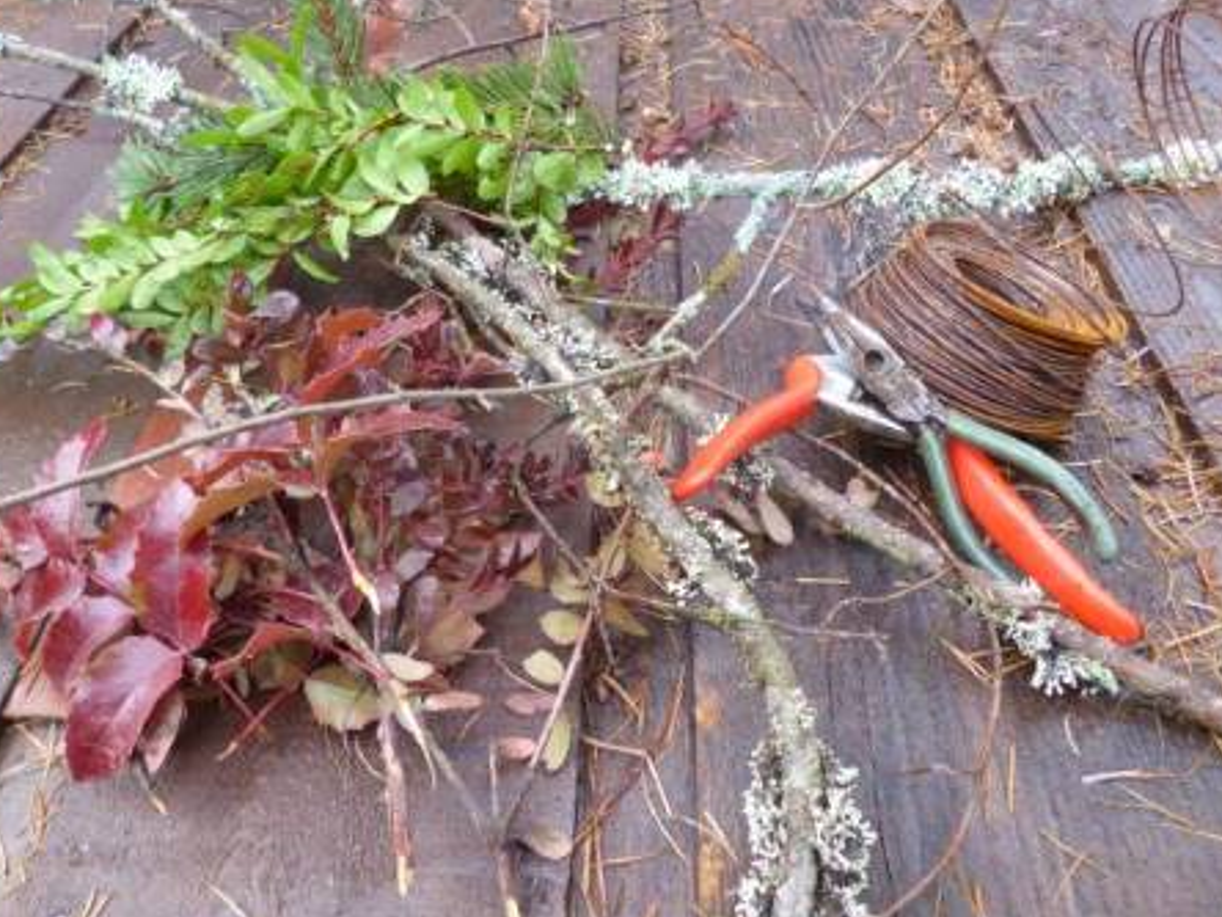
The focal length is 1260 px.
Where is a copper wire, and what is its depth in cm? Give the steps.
Position in the image: (989, 323)
Edges: (882, 262), (1088, 378)
Apparent size = sqrt((1088 - 882)^2 + (378 - 262)^2) = 236 px
True size ≈ 9.4 cm
Depth = focal length * true size / apparent size = 1260 * 9.4 / 236 = 50.2 cm
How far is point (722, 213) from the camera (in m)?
0.668
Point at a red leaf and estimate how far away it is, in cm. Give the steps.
Position in the image: (172, 571)
Edges: (166, 486), (180, 645)
Apparent size = sqrt((180 - 166)^2 + (645 - 486)^2) = 160 px
True size ≈ 5.3 cm
Depth = focal length * true size / apparent size = 1260 * 5.3 / 160 = 41.7 cm
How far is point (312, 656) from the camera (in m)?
0.450
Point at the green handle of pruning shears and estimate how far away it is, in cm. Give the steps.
Position in the image: (1044, 475)
Edges: (953, 411), (1116, 535)
Apparent size = sqrt((1116 - 953)^2 + (535 - 411)^2) = 205 px
True size ≈ 7.8 cm
Depth = focal length * true size / apparent size = 1260 * 7.8 / 205 = 47.9 cm
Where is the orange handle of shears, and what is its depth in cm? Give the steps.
Position in the image: (1036, 546)
Edges: (948, 441), (1129, 643)
Apparent size = sqrt((1129 - 948)^2 + (643 - 441)^2) = 271 px
True size ≈ 9.9 cm
Depth = focal length * true size / apparent size = 1260 * 9.9 / 271 = 46.0 cm
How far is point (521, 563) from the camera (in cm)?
46.8
